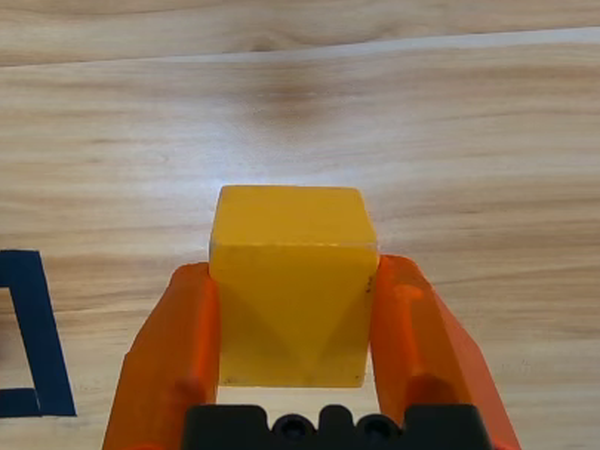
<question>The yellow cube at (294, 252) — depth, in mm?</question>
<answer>132 mm</answer>
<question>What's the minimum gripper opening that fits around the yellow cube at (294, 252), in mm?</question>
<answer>36 mm</answer>
